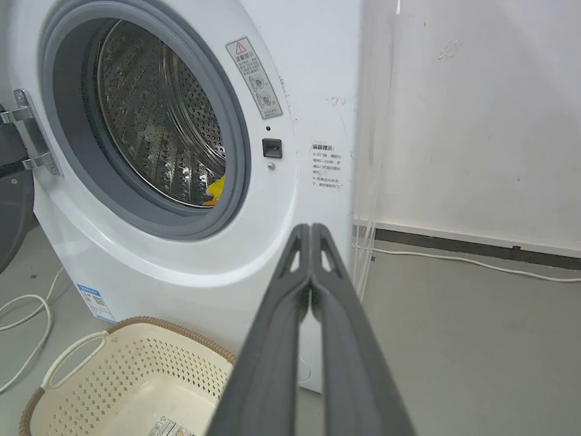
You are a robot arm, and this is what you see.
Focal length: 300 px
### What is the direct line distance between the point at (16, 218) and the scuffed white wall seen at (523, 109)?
approx 1.024 m

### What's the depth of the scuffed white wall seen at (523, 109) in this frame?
0.642 m.

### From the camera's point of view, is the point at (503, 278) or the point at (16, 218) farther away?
The point at (503, 278), I'd say.

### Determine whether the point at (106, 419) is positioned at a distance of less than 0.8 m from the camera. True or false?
True.

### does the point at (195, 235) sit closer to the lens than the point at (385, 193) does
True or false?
True.

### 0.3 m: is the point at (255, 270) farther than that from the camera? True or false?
True.

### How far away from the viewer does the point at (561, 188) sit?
Depth: 0.687 m.

